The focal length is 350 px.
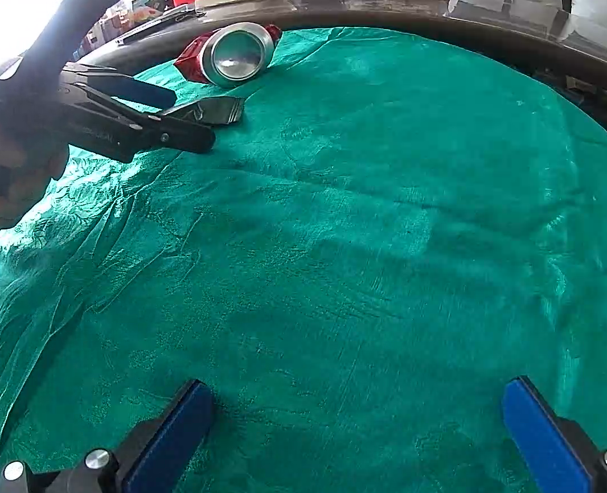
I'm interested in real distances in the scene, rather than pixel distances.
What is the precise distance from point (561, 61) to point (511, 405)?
446 millimetres

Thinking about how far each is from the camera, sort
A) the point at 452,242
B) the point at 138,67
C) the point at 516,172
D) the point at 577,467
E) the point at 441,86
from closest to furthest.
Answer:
1. the point at 577,467
2. the point at 452,242
3. the point at 516,172
4. the point at 441,86
5. the point at 138,67

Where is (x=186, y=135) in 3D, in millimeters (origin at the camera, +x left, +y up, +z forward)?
(71, 67, 195)

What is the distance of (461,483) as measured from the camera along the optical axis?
7.9 centimetres

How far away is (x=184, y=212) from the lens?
0.587ft

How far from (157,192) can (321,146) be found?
3.98 inches

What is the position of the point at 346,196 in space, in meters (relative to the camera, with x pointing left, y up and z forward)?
(-0.021, 0.025, 0.170)

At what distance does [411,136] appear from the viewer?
0.203 meters

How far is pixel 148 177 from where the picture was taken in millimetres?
209

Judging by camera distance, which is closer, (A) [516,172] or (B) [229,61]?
(A) [516,172]

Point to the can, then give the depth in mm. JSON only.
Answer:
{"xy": [232, 51], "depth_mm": 274}

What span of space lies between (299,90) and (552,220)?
21.1cm

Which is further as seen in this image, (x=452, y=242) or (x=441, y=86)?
(x=441, y=86)

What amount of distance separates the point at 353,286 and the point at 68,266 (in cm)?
15.5

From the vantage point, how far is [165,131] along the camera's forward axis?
0.183 m

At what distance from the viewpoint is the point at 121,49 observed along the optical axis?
0.529 m

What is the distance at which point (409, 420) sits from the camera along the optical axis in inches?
3.78

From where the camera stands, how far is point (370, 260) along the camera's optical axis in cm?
14.1
